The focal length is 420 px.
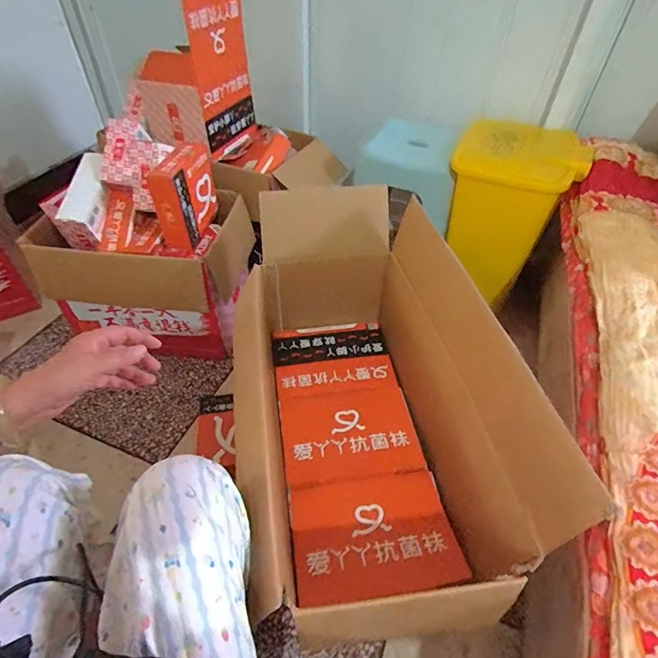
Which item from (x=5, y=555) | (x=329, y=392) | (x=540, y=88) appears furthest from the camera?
(x=540, y=88)

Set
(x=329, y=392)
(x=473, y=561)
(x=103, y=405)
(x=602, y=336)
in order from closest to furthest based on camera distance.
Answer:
(x=473, y=561), (x=602, y=336), (x=329, y=392), (x=103, y=405)

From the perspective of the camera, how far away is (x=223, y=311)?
1.032 meters

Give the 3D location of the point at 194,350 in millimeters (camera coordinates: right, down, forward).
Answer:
(-361, 57, 1125)

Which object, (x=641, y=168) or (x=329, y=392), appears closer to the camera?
(x=329, y=392)

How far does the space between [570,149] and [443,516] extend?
938mm

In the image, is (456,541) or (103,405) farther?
(103,405)

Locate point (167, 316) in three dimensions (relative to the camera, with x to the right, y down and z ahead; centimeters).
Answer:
(-40.1, -3.1, 104.1)

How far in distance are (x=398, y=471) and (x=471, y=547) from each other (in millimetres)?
176

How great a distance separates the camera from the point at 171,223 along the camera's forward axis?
0.945 metres

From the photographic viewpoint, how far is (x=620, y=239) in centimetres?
85.3

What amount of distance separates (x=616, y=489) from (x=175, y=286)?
897 millimetres

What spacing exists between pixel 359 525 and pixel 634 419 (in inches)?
17.56

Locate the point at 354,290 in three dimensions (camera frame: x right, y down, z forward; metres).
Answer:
(0.059, -0.087, 0.958)

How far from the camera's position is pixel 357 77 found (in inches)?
54.29

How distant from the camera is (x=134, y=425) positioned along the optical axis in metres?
1.025

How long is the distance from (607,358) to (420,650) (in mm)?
611

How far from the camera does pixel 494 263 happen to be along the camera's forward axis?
1.156m

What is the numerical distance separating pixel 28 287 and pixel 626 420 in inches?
53.51

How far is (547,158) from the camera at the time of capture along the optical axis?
3.446 ft

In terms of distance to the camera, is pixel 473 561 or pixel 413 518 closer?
pixel 473 561

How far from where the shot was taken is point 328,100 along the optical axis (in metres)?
1.431

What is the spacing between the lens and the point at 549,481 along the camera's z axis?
1.677 ft
